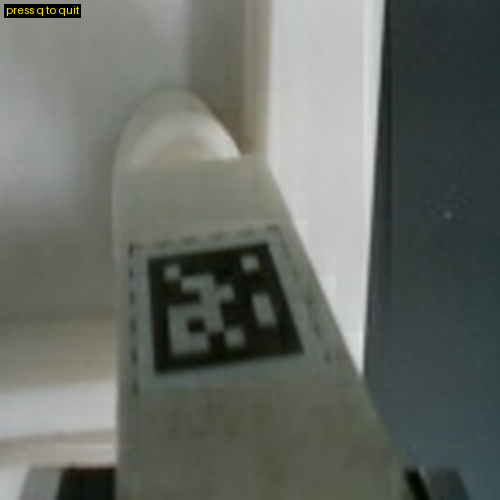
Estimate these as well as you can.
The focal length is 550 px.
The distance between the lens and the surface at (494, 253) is 19 cm.
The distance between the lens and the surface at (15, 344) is 14 cm.
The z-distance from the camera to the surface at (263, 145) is 13 cm.
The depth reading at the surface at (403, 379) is 18 cm.
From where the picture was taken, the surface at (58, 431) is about 13 cm away.
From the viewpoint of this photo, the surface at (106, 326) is 15 cm away.
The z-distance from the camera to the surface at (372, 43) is 13 cm.
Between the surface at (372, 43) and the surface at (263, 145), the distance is 3 cm.
